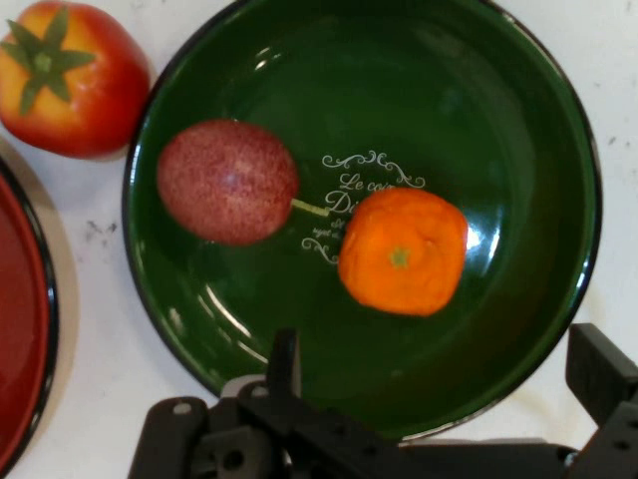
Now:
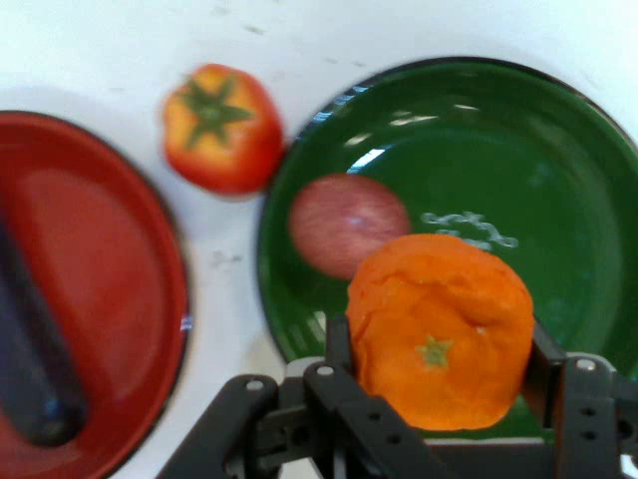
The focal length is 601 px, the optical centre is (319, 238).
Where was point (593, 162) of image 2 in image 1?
[504, 77]
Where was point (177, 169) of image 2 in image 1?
[17, 135]
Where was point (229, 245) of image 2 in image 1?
[104, 212]
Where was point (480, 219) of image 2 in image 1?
[383, 158]
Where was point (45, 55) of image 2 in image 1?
out of view
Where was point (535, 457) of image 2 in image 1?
on the gripper
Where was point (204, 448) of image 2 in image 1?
on the gripper
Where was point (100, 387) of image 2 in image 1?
out of view
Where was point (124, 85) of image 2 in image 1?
out of view
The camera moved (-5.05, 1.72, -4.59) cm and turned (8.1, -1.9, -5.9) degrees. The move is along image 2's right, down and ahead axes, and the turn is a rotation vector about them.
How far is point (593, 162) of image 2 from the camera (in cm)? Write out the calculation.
In image 1: (504, 77)
Lens distortion: small
Without the rotation = (504, 77) rotated by (-8.1, 1.9, 5.9) degrees = (532, 184)
Disparity in x = 532 - 593 = -61 px
Pixels from centre = 532 - 319 = 213 px
Depth = (focal length * move right - pixels from centre * move ahead) / disparity = (601 * (-5.05) - 213 * (-4.59)) / (-61) = (-3035.05 - (-977.67)) / (-61) = -2057.38 / (-61) = 33.7 cm
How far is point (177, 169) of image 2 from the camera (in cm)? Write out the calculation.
In image 1: (17, 135)
Lens distortion: small
Without the rotation = (17, 135) rotated by (-8.1, 1.9, 5.9) degrees = (54, 193)
Disparity in x = 54 - 177 = -123 px
Pixels from centre = 54 - 319 = -265 px
Depth = (focal length * move right - pixels from centre * move ahead) / disparity = (601 * (-5.05) - (-265) * (-4.59)) / (-123) = (-3035.05 - 1216.35) / (-123) = -4251.4 / (-123) = 34.6 cm
